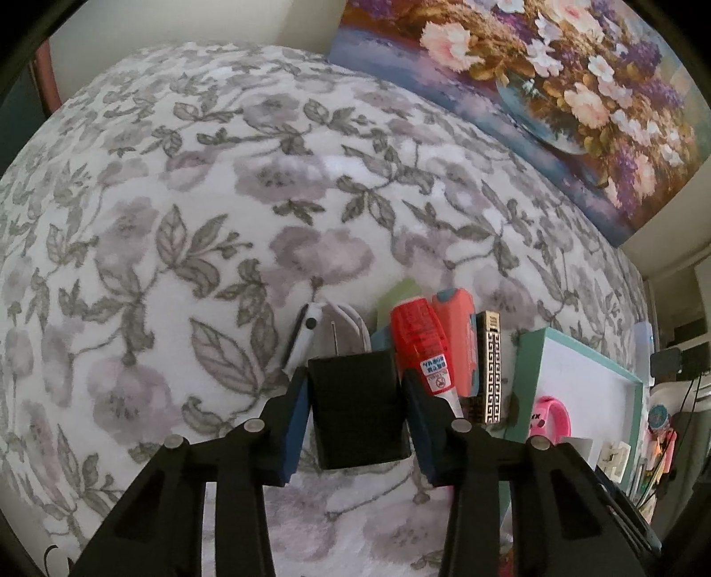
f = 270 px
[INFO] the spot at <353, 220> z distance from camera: 19.6 centimeters
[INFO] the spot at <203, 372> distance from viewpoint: 14.1 centimeters
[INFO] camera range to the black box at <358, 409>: 11.1 centimeters
